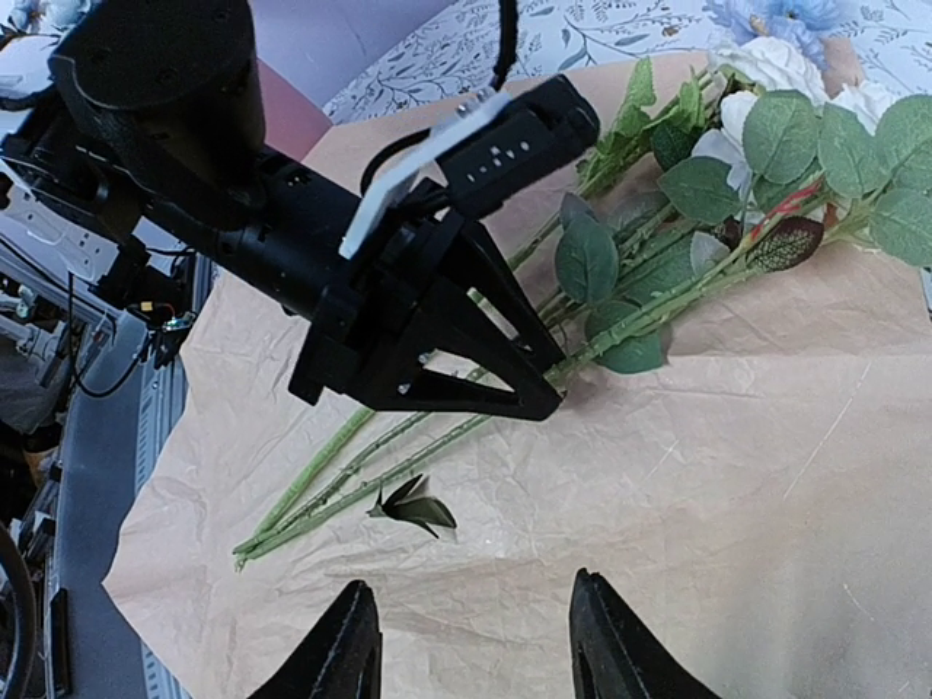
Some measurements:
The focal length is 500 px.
Q1. After a vertical cut through the gripper's center, which piece, left or right, should I keep to get rid of the green leaf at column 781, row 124?
A1. Left

Q2. To push the paper at column 743, row 484 off the nearer of the photo's left and right edges, which side of it do I poke, right or left?
A2. Left

Q3. Mirror this picture across its horizontal midline: is the green leaf now right or left of centre?
A3. Right

